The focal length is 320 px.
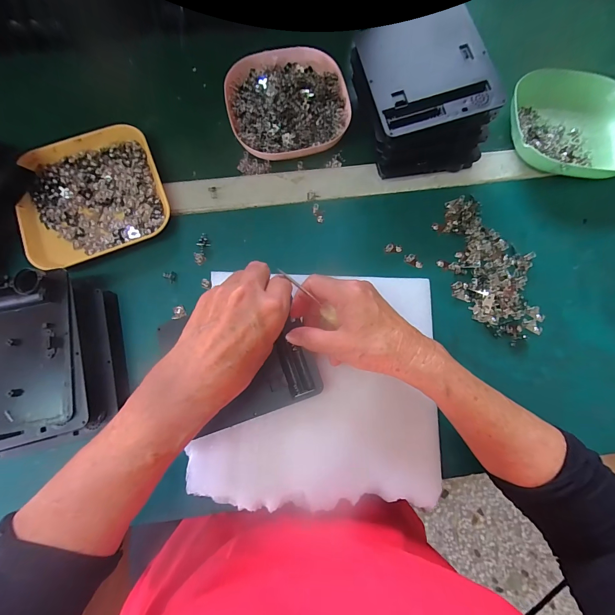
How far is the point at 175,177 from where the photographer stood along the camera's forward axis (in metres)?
0.36

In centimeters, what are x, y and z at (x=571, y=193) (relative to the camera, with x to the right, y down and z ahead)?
(29.9, -13.0, 36.6)

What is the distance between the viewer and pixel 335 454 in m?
0.30

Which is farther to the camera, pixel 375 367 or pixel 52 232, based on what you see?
pixel 52 232

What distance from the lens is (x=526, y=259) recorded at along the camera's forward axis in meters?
0.35

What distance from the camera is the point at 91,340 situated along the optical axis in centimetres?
29.2

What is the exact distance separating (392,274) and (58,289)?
0.32 metres

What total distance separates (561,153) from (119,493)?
0.52 m

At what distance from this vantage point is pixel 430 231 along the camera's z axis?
0.36 meters

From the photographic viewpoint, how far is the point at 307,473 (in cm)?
30.0

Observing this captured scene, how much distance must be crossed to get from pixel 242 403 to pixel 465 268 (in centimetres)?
26.7

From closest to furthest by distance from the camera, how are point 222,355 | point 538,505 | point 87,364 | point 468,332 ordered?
point 222,355 < point 538,505 < point 87,364 < point 468,332

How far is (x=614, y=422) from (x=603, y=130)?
0.33m

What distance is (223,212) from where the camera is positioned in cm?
35.5

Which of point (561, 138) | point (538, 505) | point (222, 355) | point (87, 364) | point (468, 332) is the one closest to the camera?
point (222, 355)

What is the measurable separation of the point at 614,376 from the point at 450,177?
0.879 ft

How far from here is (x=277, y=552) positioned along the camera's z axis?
0.829 ft

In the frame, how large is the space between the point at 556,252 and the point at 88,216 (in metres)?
0.51

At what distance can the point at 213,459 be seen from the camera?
29.8 centimetres

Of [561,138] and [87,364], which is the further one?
[561,138]

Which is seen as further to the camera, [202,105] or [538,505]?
[202,105]

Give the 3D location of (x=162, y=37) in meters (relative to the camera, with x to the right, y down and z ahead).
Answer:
(-0.178, -0.331, 0.395)

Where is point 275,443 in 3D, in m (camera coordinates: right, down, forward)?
(-0.030, 0.127, 0.302)
